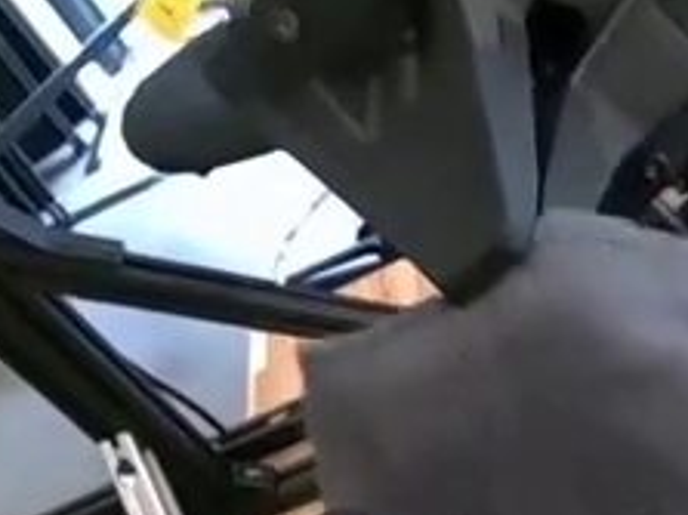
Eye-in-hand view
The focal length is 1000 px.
For this image, determine the depth of pixel (50, 235). [metres]
0.51
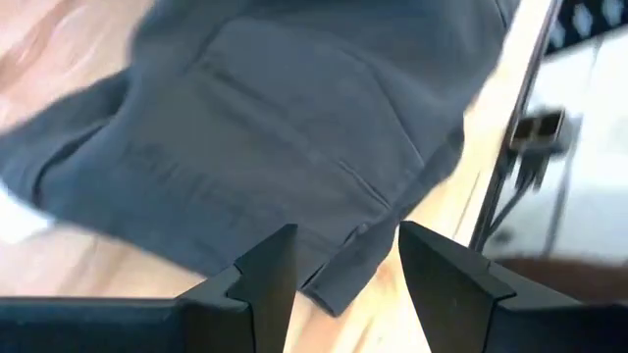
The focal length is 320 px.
For this image, determine the depth of pixel (97, 187). [metres]
0.14
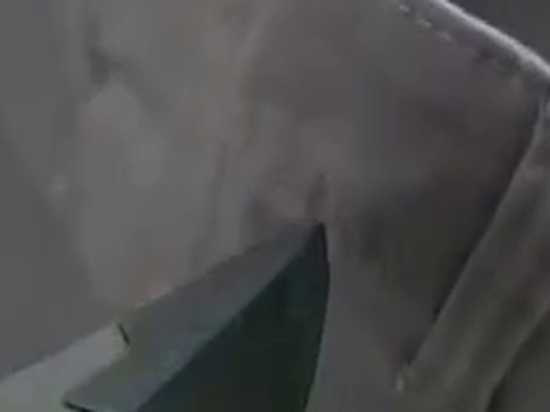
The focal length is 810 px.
For this image, determine the depth of pixel (421, 128). [metres]
0.10
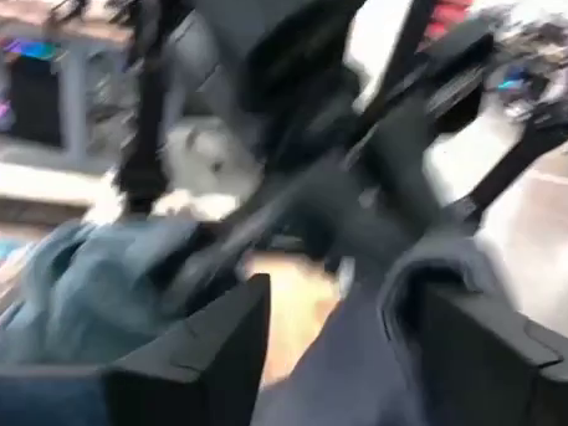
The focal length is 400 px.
For this image, determine the depth of pixel (193, 157). [metres]
2.60
